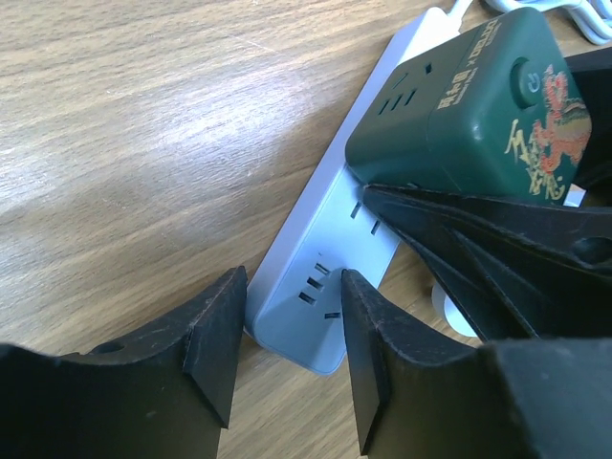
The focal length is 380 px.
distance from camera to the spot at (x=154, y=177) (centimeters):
13.9
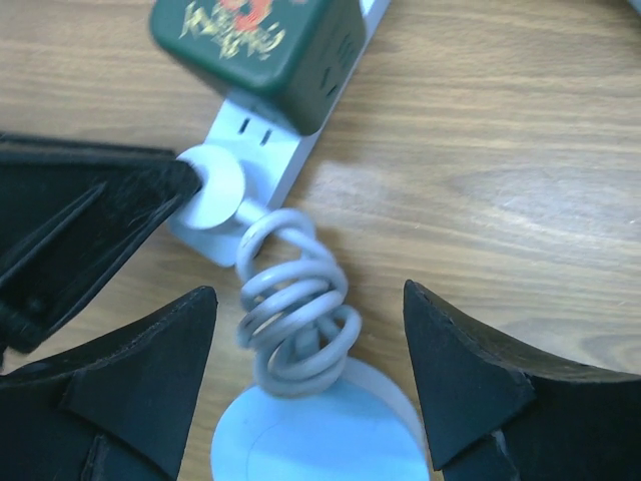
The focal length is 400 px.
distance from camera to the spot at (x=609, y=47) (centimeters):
18.5
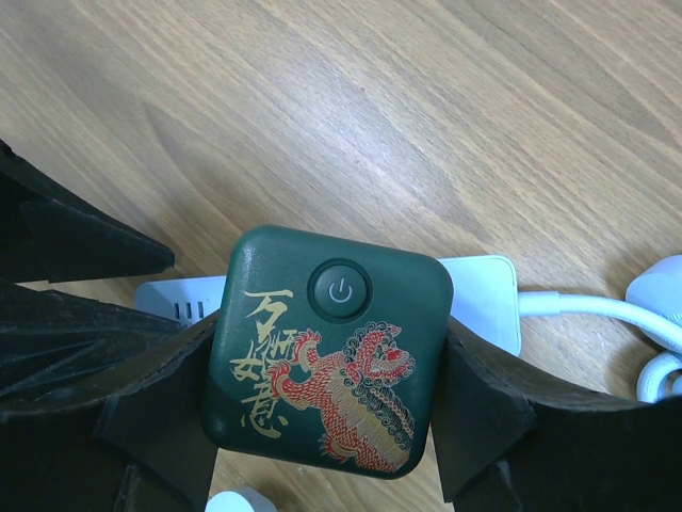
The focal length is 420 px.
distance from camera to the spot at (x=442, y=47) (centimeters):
19.5
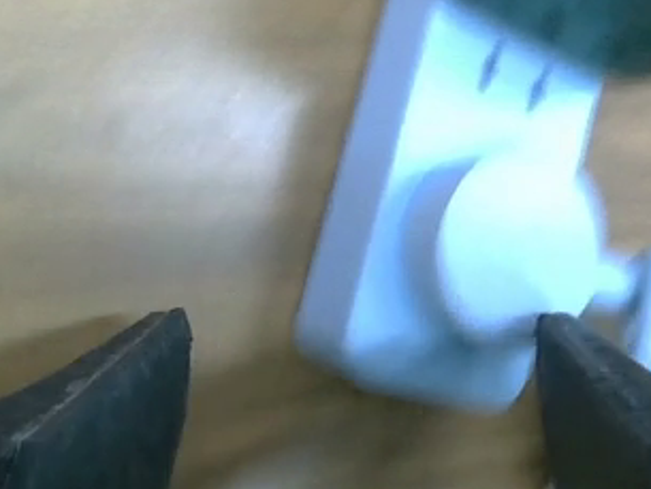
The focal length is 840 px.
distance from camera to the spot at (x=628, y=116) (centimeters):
21.8
